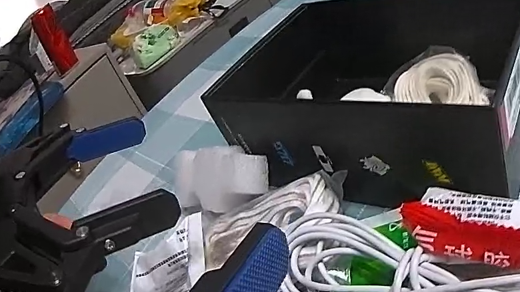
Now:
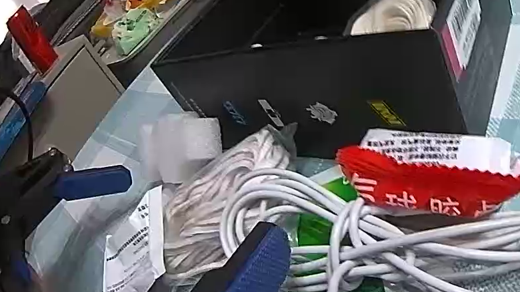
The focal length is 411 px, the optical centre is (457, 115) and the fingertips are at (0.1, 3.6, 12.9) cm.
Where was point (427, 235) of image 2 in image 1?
[481, 282]
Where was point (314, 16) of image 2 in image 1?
[353, 65]
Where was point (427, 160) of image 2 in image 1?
[484, 219]
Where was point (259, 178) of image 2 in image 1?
[314, 220]
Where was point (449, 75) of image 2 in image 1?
[501, 146]
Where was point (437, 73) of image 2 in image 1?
[492, 144]
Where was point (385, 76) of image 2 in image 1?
[440, 140]
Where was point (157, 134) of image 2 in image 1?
[199, 163]
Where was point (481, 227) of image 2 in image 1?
out of view
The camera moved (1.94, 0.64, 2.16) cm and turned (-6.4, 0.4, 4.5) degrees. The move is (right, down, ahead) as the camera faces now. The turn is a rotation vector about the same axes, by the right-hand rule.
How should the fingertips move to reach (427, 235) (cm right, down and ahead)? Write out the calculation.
In image 1: (481, 282)
Lens distortion: small
With the camera's turn undone = (481, 282) rotated by (6.4, -0.4, -4.5) degrees = (488, 228)
Disparity in x = 488 − 427 = 61 px
Pixels from centre = 488 − 457 = 31 px
Depth = (focal length × move right − pixels from centre × move ahead) ÷ disparity = (411 × 1.94 − 31 × 2.16) ÷ 61 = (797.34 − 66.96) ÷ 61 = 730.38 ÷ 61 = 12.0 cm
Right of the camera = (x − centre x) × depth ÷ focal length = (427 − 457) × 12.0 ÷ 411 = -0.9 cm
Down from the camera = (y − centre y) × depth ÷ focal length = (235 − 115) × 12.0 ÷ 411 = 3.5 cm
Offset = (right, down, depth) − fingertips = (-0.9, 3.5, 12.0) − (0.1, 3.6, 12.9) = (-1.0, -0.1, -0.9) cm
Would closing now pinch that exact spot? yes
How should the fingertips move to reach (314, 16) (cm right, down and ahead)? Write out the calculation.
In image 1: (353, 65)
Lens distortion: too large to triangulate
Estimated depth ≈ 28.1 cm
Right of the camera ≈ -10.5 cm
Down from the camera ≈ -7.2 cm
Offset = (right, down, depth) − fingertips = (-10.5, -7.2, 28.1) − (0.1, 3.6, 12.9) = (-10.6, -10.8, 15.2) cm
Would closing now pinch that exact spot? no
